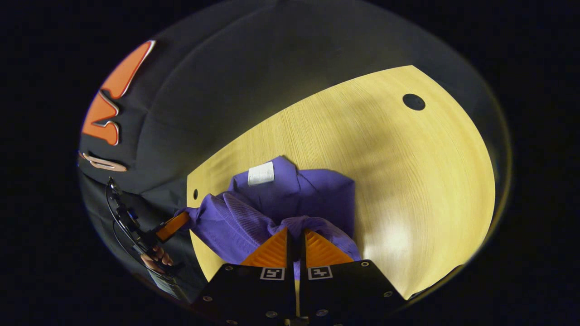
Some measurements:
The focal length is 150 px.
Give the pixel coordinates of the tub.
I can't see the tub here.
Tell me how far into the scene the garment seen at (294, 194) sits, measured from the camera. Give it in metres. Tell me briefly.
Seen from the camera, the garment seen at (294, 194) lies at a depth of 0.284 m.
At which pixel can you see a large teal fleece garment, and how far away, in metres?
I can't spot any large teal fleece garment.
